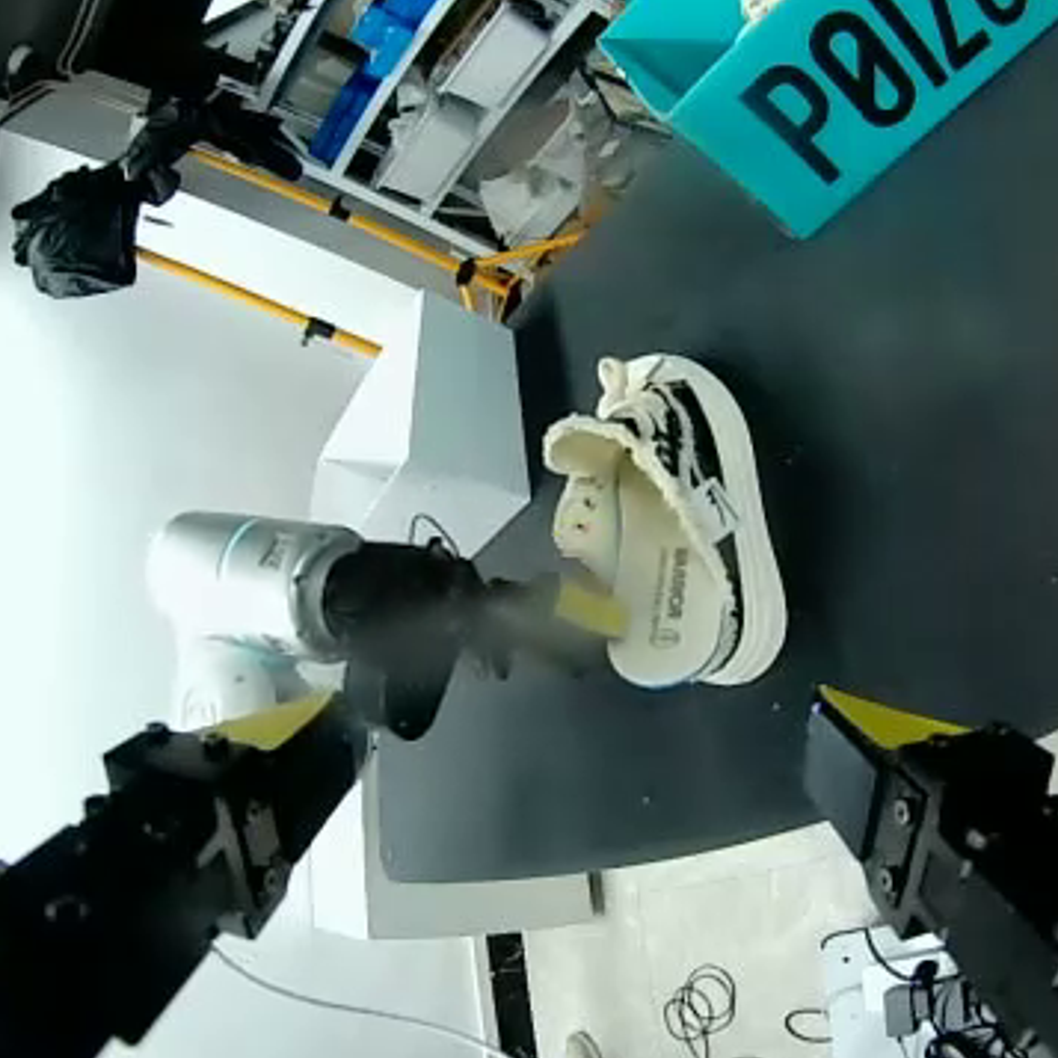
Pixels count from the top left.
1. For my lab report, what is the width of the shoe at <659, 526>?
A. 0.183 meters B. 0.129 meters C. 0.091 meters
B
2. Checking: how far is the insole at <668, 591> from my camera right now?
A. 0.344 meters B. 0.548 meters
A
